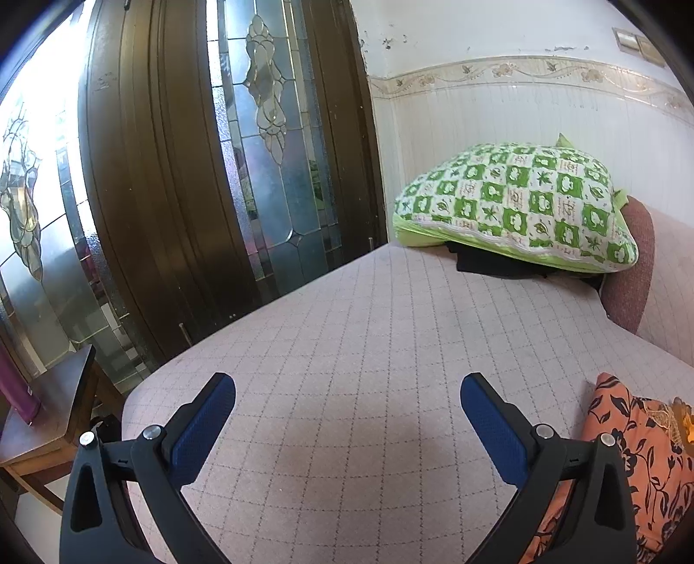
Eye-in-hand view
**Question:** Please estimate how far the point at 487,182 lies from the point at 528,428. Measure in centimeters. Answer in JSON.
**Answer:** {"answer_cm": 44.3}

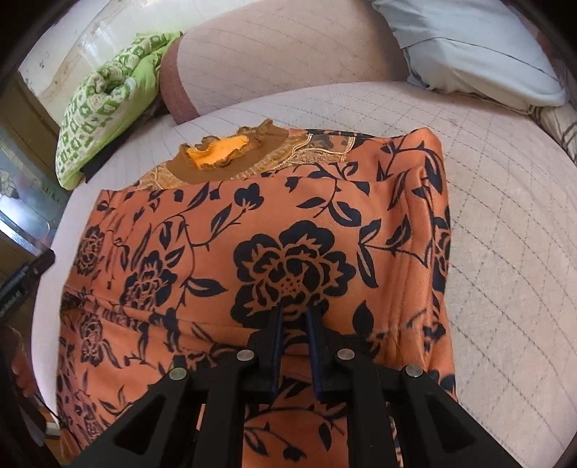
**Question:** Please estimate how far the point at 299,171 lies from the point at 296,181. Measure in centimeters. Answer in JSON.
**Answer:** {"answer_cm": 1.4}

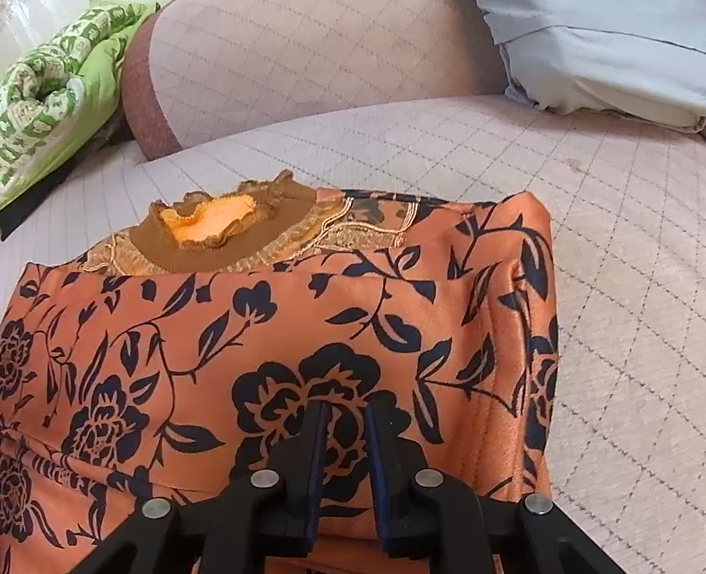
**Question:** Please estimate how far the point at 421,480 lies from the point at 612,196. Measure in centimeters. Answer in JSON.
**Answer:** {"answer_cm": 23.8}

